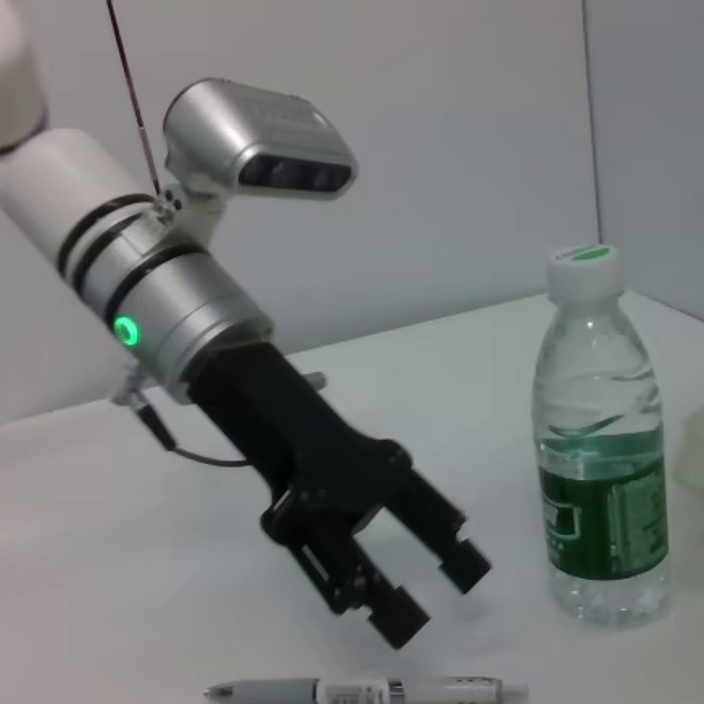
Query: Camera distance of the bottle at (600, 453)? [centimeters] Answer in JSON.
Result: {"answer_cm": 42.8}
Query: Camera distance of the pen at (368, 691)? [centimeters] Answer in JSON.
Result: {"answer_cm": 43.6}
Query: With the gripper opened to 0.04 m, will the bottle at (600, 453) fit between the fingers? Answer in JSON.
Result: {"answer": false}
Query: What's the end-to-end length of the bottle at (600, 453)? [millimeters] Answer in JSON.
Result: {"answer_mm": 179}
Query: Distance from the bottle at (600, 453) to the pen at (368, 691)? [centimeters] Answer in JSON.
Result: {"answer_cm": 14.8}
